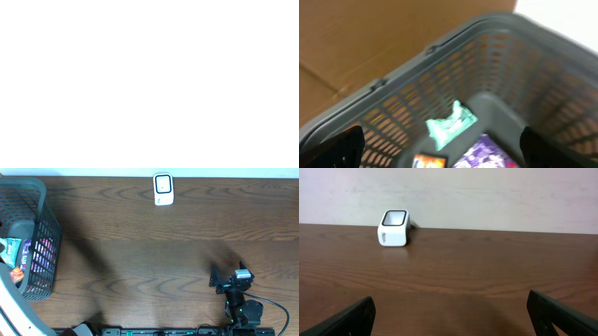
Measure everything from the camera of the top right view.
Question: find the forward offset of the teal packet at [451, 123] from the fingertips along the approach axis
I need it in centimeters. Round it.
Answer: 25 cm

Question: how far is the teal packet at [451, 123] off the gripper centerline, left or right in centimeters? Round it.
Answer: 2 cm to the right

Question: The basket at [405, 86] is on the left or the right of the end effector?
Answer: left

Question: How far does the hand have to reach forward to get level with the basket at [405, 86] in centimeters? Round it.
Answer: 17 cm

